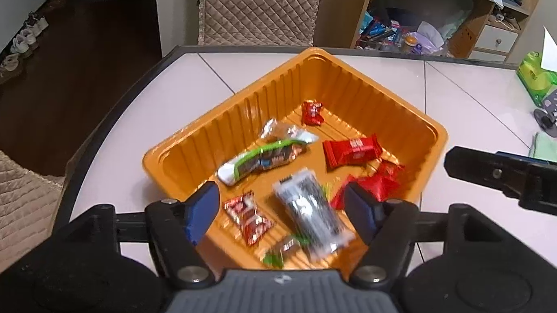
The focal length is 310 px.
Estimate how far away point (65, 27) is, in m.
1.727
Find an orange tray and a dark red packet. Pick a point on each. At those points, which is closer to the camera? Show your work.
Orange tray: pixel (359, 108), depth ≈ 39.3 cm
Dark red packet: pixel (352, 150), depth ≈ 34.3 cm
Depths: 34.3 < 39.3
Answer: dark red packet
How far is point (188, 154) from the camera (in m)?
0.287
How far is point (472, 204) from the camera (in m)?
0.343
